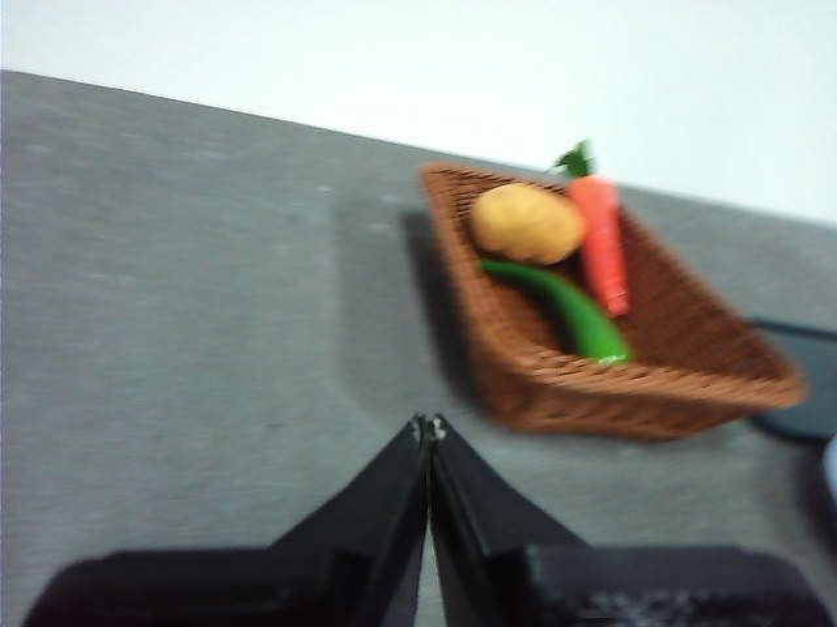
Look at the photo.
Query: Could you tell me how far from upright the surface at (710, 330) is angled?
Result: 27°.
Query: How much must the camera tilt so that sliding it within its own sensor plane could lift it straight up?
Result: 31°.
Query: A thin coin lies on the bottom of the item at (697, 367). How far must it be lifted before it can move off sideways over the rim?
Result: 55 millimeters.
